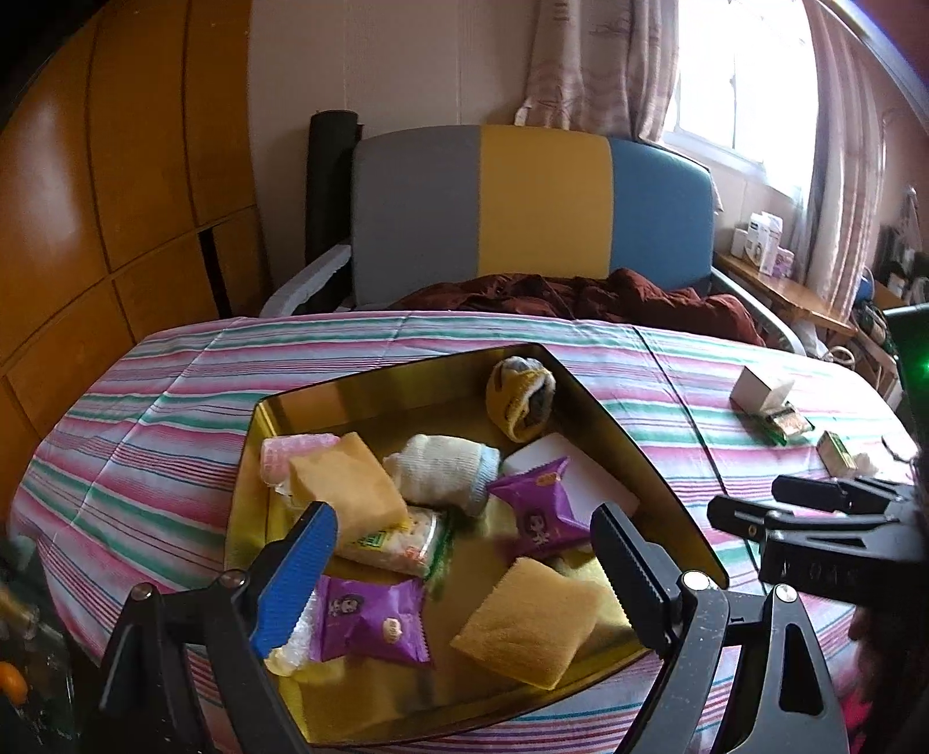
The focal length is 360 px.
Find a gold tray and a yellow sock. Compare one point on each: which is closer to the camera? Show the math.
Gold tray: pixel (639, 464), depth ~ 22.8 cm
Yellow sock: pixel (520, 398), depth ~ 28.8 cm
Compare the depths: 22.8 < 28.8
Closer to the camera: gold tray
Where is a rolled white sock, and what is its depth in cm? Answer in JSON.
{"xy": [447, 470], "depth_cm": 23.9}
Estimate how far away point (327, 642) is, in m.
0.153
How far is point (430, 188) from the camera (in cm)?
87.1
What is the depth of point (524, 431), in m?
0.298
